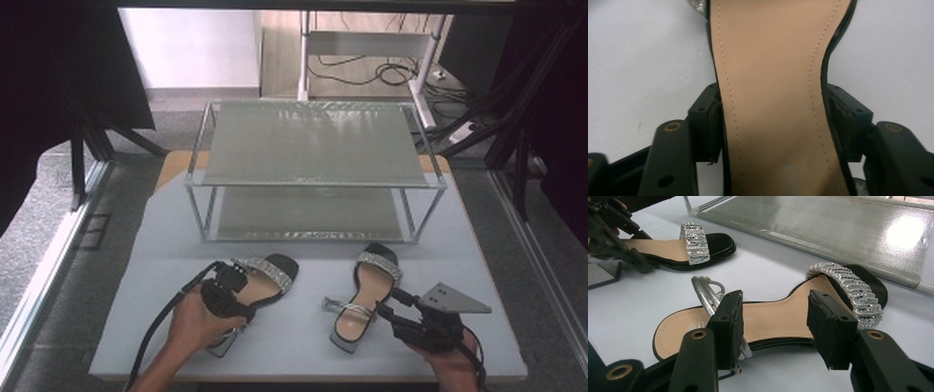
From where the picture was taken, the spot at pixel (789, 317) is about 17.2 centimeters away.
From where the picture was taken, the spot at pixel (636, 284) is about 26.6 centimeters away.
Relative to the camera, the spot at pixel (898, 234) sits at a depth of 30.2 centimeters.
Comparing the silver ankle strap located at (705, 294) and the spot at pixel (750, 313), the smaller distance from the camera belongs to the silver ankle strap located at (705, 294).
